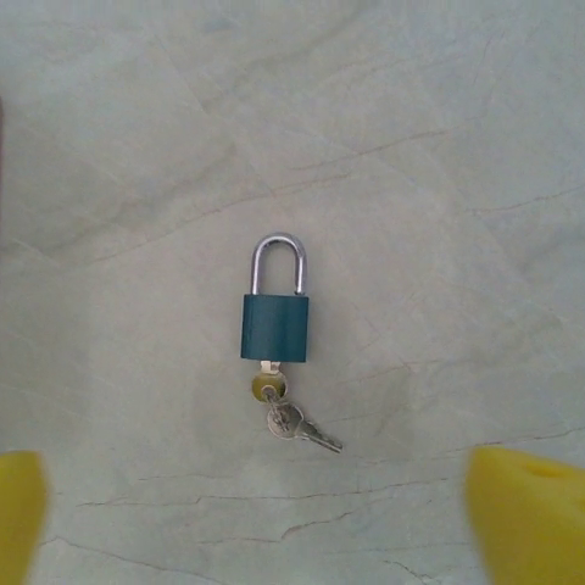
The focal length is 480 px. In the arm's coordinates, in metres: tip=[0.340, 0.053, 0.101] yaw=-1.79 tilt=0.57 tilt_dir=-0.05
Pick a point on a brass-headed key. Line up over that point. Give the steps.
Brass-headed key: pixel (269, 386)
Going straight down, the gripper lands at: (276, 409)
Error right in the image ≈ -0.002 m
Error up in the image ≈ 0.010 m
Image right, in the arm's axes = (cos(yaw), sin(yaw)) = (cos(-1.79), sin(-1.79)) = (-0.217, -0.976)
Image up, in the arm's axes = (-sin(yaw), cos(yaw)) = (0.976, -0.217)
Move = error right × image right + error up × image up = -0.002 × (-0.217, -0.976) + 0.010 × (0.976, -0.217) = (0.010, 0.000) m
Target = tip + move = (0.340, 0.053) + (0.010, 0.000) = (0.350, 0.053) m
Distance to move = √(0.010² + 0.000²) = 0.010 m
Lined up before the move (within 0.02 m)? 0.010 < 0.02, so yes
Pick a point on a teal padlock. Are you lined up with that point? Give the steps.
Teal padlock: pixel (276, 321)
Going straight down, the gripper lands at: (276, 409)
Error right in the image ≈ 0.001 m
Error up in the image ≈ 0.034 m
Image right, in the arm's axes = (cos(yaw), sin(yaw)) = (cos(-1.79), sin(-1.79)) = (-0.217, -0.976)
Image up, in the arm's axes = (-sin(yaw), cos(yaw)) = (0.976, -0.217)
Move = error right × image right + error up × image up = 0.001 × (-0.217, -0.976) + 0.034 × (0.976, -0.217) = (0.033, -0.008) m
Target = tip + move = (0.340, 0.053) + (0.033, -0.008) = (0.373, 0.045) m
Distance to move = √(0.033² + (-0.008)²) = 0.034 m
Lined up (within 0.02 m)? 0.034 ≥ 0.02, so no
